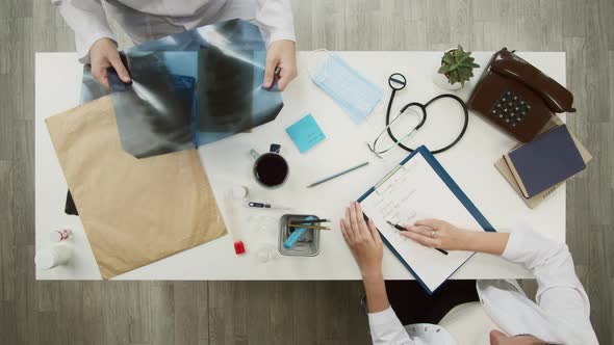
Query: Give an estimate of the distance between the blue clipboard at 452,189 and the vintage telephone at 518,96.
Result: approx 29.4 centimeters
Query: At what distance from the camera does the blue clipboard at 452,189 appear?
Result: Somewhere near 121.3 centimeters.
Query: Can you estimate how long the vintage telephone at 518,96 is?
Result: Probably 26.0 centimeters.
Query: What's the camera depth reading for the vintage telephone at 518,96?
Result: I'd estimate 117.1 centimeters.
